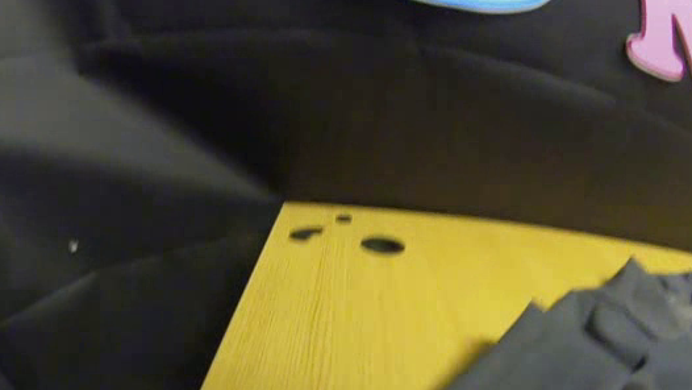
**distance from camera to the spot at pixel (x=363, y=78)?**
49.9 cm

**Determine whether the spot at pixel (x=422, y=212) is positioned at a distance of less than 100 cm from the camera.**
yes

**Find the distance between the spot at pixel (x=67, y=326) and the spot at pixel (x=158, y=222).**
19.6 cm

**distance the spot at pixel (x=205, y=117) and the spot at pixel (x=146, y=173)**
10.9 cm

